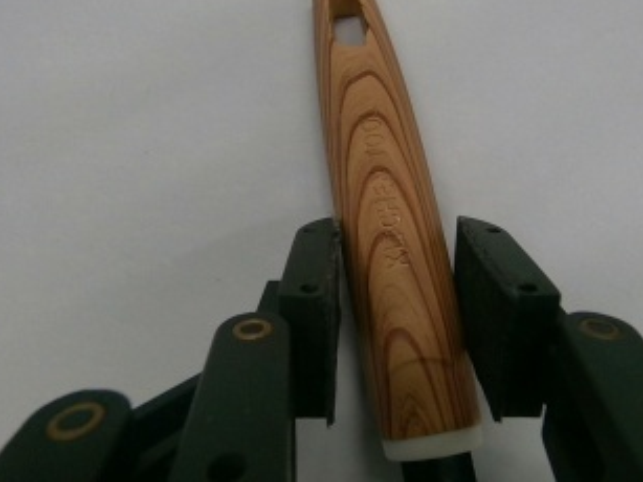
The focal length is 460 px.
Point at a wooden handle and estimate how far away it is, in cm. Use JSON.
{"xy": [419, 374], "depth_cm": 8.2}
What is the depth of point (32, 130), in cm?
12.0
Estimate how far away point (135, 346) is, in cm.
10.5
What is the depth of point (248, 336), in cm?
6.5
